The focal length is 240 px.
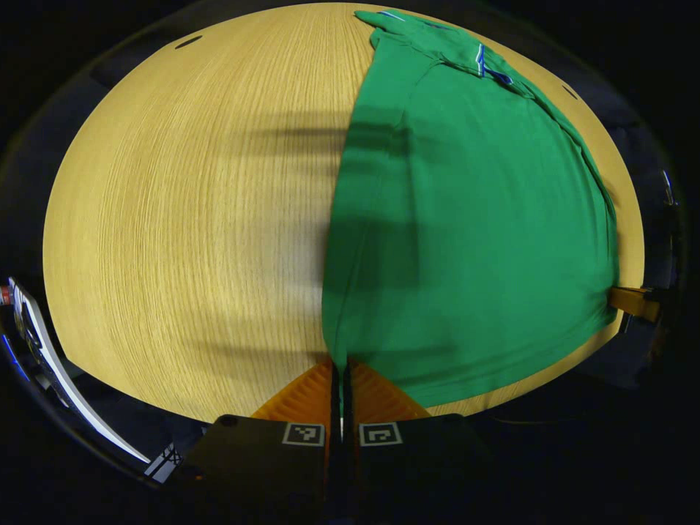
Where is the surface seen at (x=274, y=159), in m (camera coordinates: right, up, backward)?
(-0.049, 0.077, -0.135)

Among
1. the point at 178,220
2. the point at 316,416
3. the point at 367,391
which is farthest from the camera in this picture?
the point at 178,220

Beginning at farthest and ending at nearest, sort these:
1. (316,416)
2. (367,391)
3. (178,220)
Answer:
1. (178,220)
2. (367,391)
3. (316,416)

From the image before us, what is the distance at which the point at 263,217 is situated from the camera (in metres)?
0.139

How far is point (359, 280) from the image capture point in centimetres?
14.7

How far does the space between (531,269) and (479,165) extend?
11.2cm

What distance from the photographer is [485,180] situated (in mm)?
152

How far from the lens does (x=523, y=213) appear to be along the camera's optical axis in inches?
6.22

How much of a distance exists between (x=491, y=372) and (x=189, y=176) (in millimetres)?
311

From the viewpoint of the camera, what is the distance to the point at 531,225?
160 millimetres

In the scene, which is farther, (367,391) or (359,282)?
(359,282)

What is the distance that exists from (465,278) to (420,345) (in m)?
0.064

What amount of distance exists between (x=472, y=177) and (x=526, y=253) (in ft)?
0.288

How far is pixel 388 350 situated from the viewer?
0.152 m

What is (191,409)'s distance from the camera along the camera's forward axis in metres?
0.150

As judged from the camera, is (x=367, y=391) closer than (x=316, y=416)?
No

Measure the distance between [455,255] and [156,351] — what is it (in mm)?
265

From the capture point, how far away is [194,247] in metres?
0.136

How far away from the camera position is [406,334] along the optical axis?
6.02 inches

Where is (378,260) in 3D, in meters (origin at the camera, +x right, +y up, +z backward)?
(0.018, 0.002, -0.147)

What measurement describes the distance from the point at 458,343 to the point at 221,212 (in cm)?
20.3

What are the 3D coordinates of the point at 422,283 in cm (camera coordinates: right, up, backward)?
(4.9, -1.6, -15.1)
